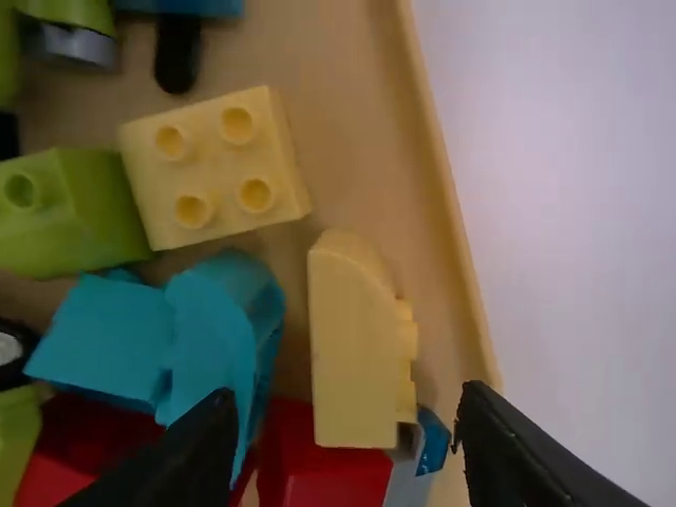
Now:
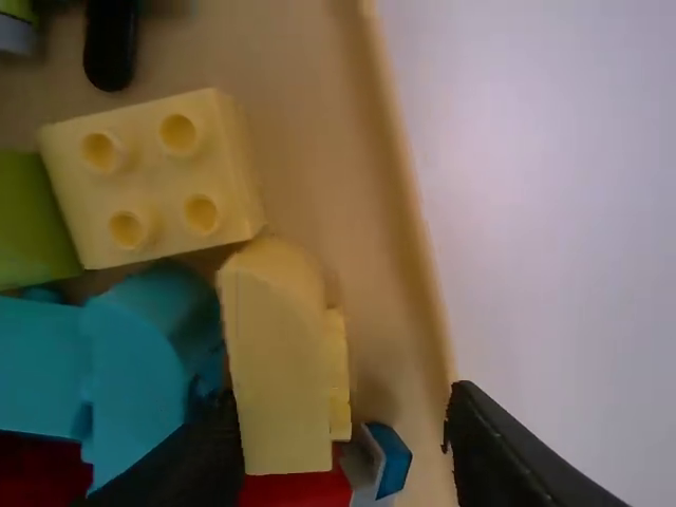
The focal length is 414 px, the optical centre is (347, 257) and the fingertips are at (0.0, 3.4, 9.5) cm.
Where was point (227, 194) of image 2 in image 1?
[278, 178]
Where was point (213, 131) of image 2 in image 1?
[267, 121]
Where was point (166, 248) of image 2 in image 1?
[225, 228]
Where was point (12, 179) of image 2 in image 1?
[95, 170]
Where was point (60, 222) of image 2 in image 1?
[133, 209]
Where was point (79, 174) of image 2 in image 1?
[152, 163]
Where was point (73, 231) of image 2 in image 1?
[144, 216]
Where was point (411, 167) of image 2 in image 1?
[447, 158]
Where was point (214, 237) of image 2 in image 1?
[268, 216]
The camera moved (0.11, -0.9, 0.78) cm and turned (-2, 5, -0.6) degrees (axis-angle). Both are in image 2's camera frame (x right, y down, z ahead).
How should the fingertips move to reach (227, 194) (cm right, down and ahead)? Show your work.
Same point in image 1: (278, 178)
Lens distortion: small
Without the rotation = (278, 178) rotated by (2, -5, 0.6) degrees = (240, 160)
Parallax in y = 160 − 194 = -34 px
Pixels from centre = 160 − 257 = -97 px
Depth = (focal length × move down − pixels from centre × move ahead) ÷ parallax = (414 × (-0.9) − (-97) × 0.78) ÷ (-34) = (-372.6 − (-75.66)) ÷ (-34) = -296.94 ÷ (-34) = 8.7 cm
Right of the camera = (x − centre x) × depth ÷ focal length = (227 − 347) × 8.7 ÷ 414 = -2.5 cm
Down from the camera = (y − centre y) × depth ÷ focal length = (194 − 257) × 8.7 ÷ 414 = -1.3 cm
From the fingertips = (right, down, depth) − fingertips = (-2.5, -1.3, 8.7) − (0.0, 3.4, 9.5) = (-2.5, -4.7, -0.8) cm
If I closed now, would that point be between the fingertips? no
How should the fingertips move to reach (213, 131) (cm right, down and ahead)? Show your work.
Same point in image 1: (267, 121)
Lens distortion: small
Without the rotation = (267, 121) rotated by (2, -5, 0.6) degrees = (229, 101)
Parallax in y = 101 − 131 = -30 px
Pixels from centre = 101 − 257 = -156 px
Depth = (focal length × move down − pixels from centre × move ahead) ÷ parallax = (414 × (-0.9) − (-156) × 0.78) ÷ (-30) = (-372.6 − (-121.68)) ÷ (-30) = -250.92 ÷ (-30) = 8.4 cm
Right of the camera = (x − centre x) × depth ÷ focal length = (213 − 347) × 8.4 ÷ 414 = -2.7 cm
Down from the camera = (y − centre y) × depth ÷ focal length = (131 − 257) × 8.4 ÷ 414 = -2.6 cm
From the fingertips = (right, down, depth) − fingertips = (-2.7, -2.6, 8.4) − (0.0, 3.4, 9.5) = (-2.7, -6.0, -1.1) cm
If I closed now, would that point be between the fingertips? no
